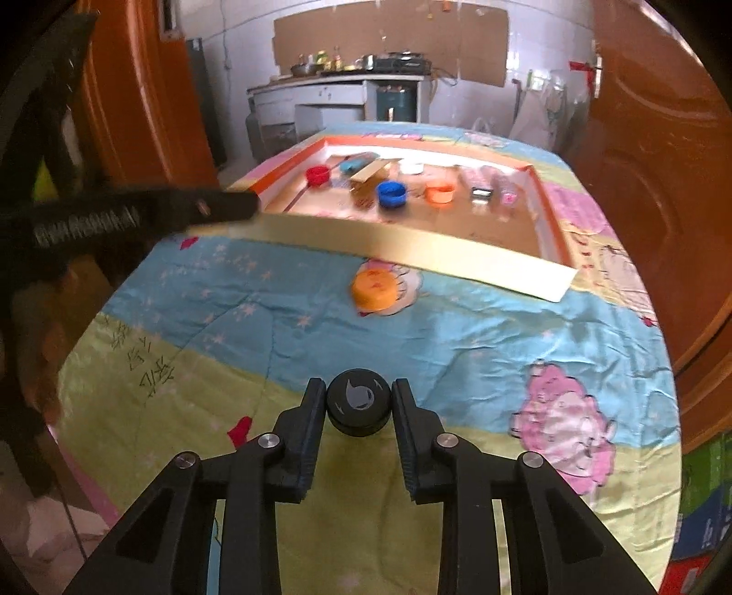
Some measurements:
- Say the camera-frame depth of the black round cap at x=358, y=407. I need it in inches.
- 4.5 inches
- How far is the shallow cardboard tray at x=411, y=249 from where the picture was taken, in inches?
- 7.7 inches
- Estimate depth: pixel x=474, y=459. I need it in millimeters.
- 67 millimeters
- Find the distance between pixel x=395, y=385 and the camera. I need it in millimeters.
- 116 millimeters
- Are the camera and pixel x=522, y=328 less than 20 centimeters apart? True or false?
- True
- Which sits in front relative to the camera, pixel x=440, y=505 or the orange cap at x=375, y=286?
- Pixel x=440, y=505
